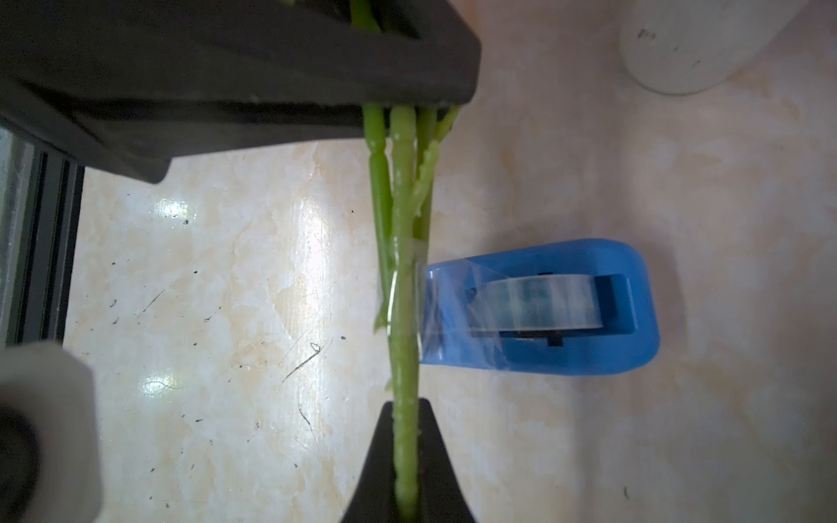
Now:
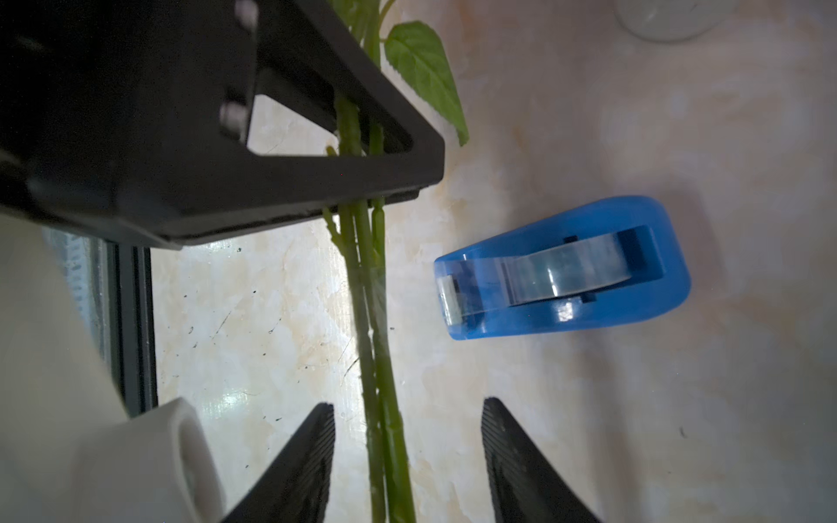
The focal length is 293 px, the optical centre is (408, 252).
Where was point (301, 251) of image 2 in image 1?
[257, 236]
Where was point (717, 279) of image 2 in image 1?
[680, 340]
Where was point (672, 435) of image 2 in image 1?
[616, 495]
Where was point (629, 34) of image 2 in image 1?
[628, 78]
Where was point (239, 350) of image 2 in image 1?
[166, 335]
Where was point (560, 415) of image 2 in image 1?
[507, 458]
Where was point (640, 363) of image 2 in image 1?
[595, 414]
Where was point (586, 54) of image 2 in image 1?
[585, 89]
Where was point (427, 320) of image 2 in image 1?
[382, 334]
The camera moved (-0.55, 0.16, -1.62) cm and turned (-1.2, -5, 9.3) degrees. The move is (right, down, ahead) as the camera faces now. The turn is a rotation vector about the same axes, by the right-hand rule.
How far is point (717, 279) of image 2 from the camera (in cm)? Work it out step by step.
In image 1: (680, 340)
Lens distortion: small
Without the rotation = (680, 340) rotated by (1.2, 5, -9.3) degrees = (742, 290)
Shift in x = 742 − 717 = 25 px
Pixels from centre = 742 − 408 = 334 px
Depth = (focal length × move right − pixels from centre × move ahead) ÷ shift = (293 × (-0.55) − 334 × (-1.62)) ÷ 25 = (-161.15 − (-541.08)) ÷ 25 = 379.93 ÷ 25 = 15.2 cm
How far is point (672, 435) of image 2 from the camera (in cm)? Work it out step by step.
In image 1: (616, 495)
Lens distortion: small, but non-square pixels can throw off triangulation
Depth ≈ 16.2 cm
